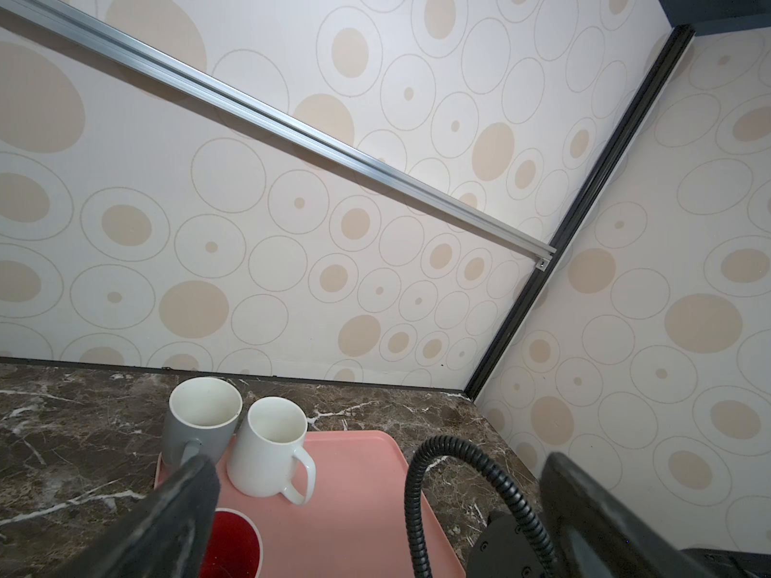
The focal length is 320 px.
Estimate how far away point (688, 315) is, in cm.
61.6
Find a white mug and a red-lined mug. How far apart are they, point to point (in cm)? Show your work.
White mug: pixel (270, 450), depth ≈ 40.0 cm
Red-lined mug: pixel (234, 545), depth ≈ 32.3 cm
Gap in the image plane ≈ 5.3 cm
Depth gap = 40.0 - 32.3 = 7.7 cm
Distance = √(gap in the image plane² + depth gap²) = √(5.3² + 7.7²) = 9.3 cm
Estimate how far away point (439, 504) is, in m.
0.545
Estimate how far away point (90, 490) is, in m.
0.357
